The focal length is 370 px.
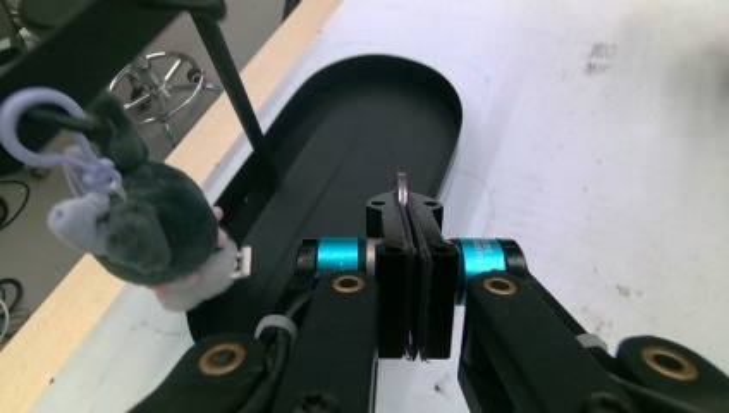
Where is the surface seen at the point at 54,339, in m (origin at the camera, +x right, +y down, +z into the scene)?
(-0.245, 0.107, 0.293)

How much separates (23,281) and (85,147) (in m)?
1.22

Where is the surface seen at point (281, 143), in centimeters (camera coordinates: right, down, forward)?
(-7.4, -5.6, 33.9)

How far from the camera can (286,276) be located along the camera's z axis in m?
0.28

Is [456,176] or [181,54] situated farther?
[181,54]

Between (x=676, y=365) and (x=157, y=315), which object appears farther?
(x=157, y=315)

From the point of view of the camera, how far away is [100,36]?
142mm

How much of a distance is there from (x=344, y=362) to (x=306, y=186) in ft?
0.90

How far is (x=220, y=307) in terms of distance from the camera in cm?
26.9

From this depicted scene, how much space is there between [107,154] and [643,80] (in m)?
0.43

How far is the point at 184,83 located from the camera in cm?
125.4

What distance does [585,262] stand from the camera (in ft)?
0.88

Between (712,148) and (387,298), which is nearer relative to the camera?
(387,298)

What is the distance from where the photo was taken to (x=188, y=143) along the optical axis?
0.38m

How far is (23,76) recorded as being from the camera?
12.4 cm

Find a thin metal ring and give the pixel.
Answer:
(399,183)

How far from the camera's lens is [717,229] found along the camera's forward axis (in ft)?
0.89

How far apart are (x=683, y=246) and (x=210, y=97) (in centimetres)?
134.1
